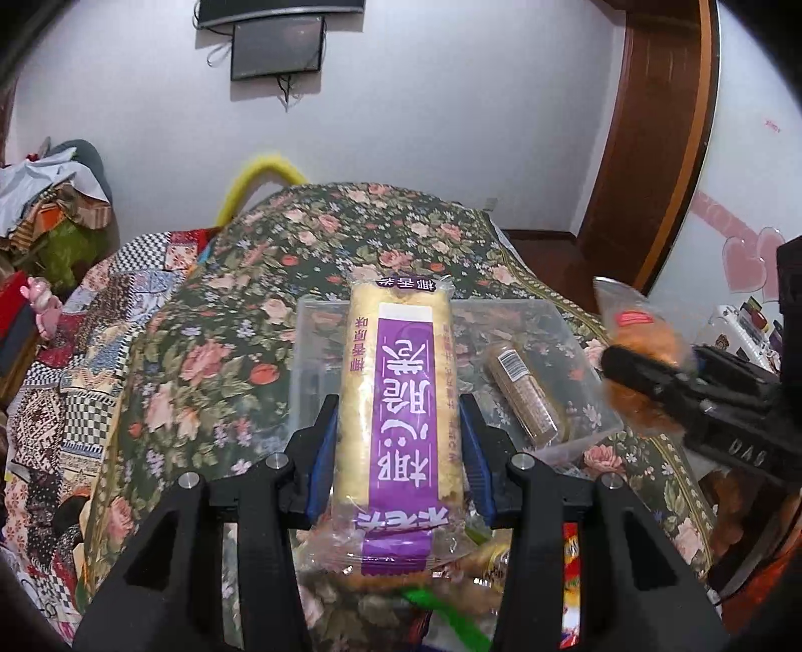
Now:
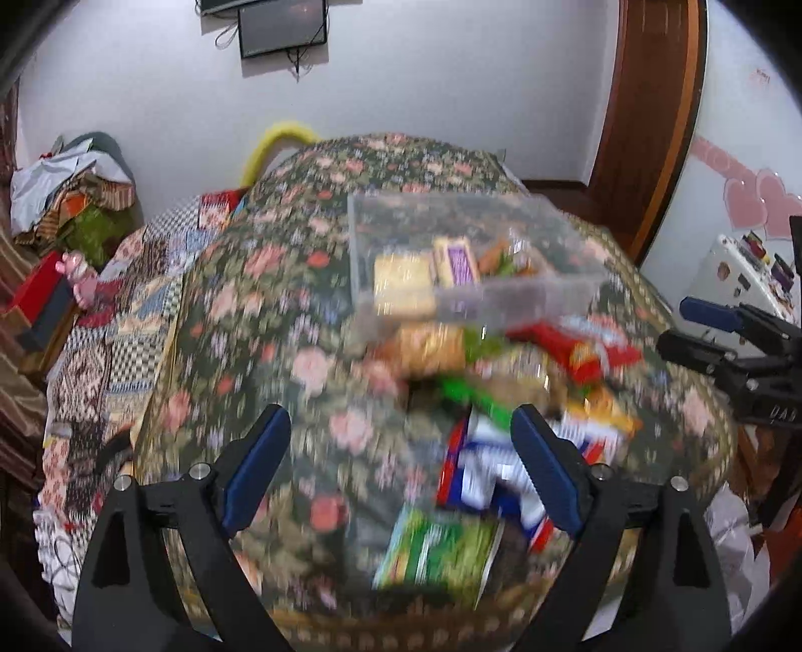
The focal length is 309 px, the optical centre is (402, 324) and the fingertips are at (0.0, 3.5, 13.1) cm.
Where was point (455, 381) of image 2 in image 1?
[417, 588]
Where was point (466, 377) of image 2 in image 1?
[432, 582]
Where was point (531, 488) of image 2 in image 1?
out of view
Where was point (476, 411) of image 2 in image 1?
[440, 619]
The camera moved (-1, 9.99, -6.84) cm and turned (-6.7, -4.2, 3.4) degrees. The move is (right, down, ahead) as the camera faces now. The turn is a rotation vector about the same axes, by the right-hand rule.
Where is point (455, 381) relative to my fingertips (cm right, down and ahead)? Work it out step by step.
Match in image 1: (417, 588)
Lens distortion: too large to triangulate
Depth by eye ≈ 22.4 cm
Right of the camera ≈ 3.9 cm
Down from the camera ≈ 4.3 cm
Offset = (right, down, depth) - fingertips = (3.9, 4.3, 22.4) - (0.0, 3.5, 13.1) = (3.9, 0.8, 9.3) cm
Is that point where the fingertips would close? no
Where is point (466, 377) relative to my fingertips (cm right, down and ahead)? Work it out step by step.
Match in image 1: (432, 582)
Lens distortion: too large to triangulate
Depth by eye ≈ 22.4 cm
Right of the camera ≈ 4.8 cm
Down from the camera ≈ 3.9 cm
Offset = (right, down, depth) - fingertips = (4.8, 3.9, 22.4) - (0.0, 3.5, 13.1) = (4.8, 0.4, 9.3) cm
Is that point where the fingertips would close? no
